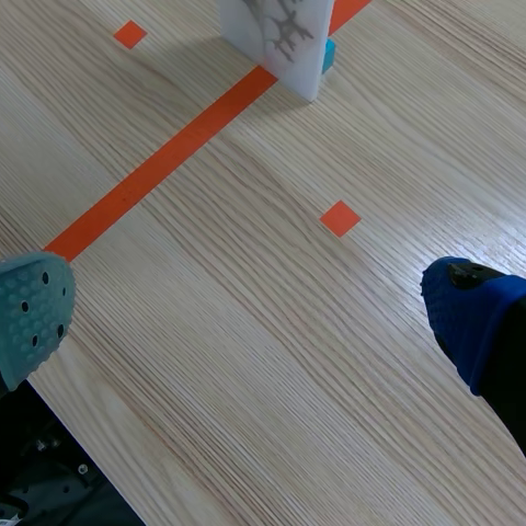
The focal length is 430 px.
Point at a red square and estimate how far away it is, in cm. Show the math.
Location: (339, 218)
Opposite edges: (330, 209), (350, 229)
Apparent size = sqrt((350 - 330)^2 + (229 - 209)^2) = 28 px
True size: about 1.9 cm
Distance = focal length * true size / apparent size = 430 * 1.9 / 28 = 29.2 cm
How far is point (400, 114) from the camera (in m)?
0.304
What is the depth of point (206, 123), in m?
0.304
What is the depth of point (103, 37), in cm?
32.6
